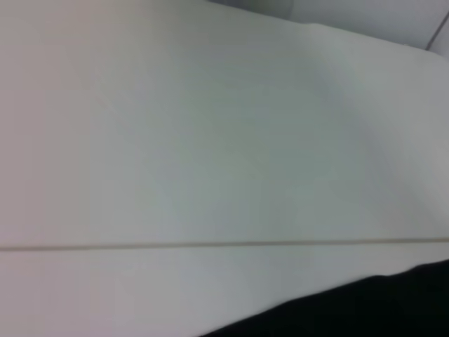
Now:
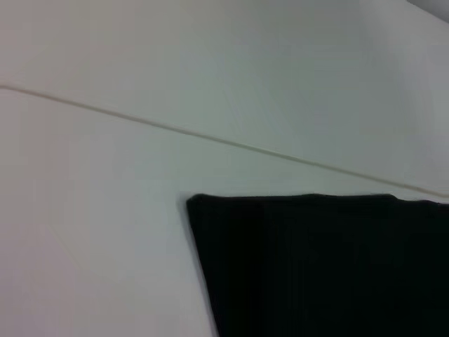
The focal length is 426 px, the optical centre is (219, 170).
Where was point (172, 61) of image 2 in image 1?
[121, 168]
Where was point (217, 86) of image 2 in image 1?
[172, 182]
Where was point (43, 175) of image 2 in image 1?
out of view
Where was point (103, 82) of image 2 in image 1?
[45, 214]
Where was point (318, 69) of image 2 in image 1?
[280, 133]
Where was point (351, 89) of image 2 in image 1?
[318, 146]
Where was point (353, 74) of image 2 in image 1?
[317, 130]
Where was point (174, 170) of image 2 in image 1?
[130, 296]
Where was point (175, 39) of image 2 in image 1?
[122, 144]
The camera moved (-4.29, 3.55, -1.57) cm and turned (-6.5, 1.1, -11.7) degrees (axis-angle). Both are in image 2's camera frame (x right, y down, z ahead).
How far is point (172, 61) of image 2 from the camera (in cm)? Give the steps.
Match in image 1: (121, 168)
Lens distortion: small
Without the rotation = (121, 168) rotated by (6.5, -1.1, 11.7) degrees = (119, 99)
Disparity in x = 119 - 172 = -53 px
Pixels from centre = 119 - 219 = -100 px
Depth = (focal length · move right - pixels from centre · move ahead) / disparity = (426 · (-4.29) - (-100) · (-1.57)) / (-53) = (-1827.54 - 157) / (-53) = -1984.54 / (-53) = 37.4 cm
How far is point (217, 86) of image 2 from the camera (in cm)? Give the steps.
Match in image 1: (172, 182)
Lens distortion: small
Without the rotation = (172, 182) rotated by (6.5, -1.1, 11.7) degrees = (167, 123)
Disparity in x = 167 - 217 = -50 px
Pixels from centre = 167 - 219 = -52 px
Depth = (focal length · move right - pixels from centre · move ahead) / disparity = (426 · (-4.29) - (-52) · (-1.57)) / (-50) = (-1827.54 - 81.64) / (-50) = -1909.18 / (-50) = 38.2 cm
